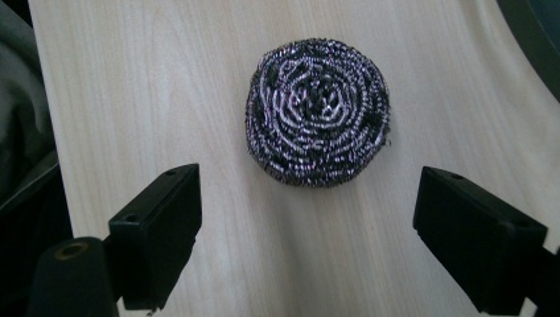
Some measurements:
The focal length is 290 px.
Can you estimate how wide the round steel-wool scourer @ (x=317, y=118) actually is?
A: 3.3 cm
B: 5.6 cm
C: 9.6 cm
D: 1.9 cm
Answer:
B: 5.6 cm
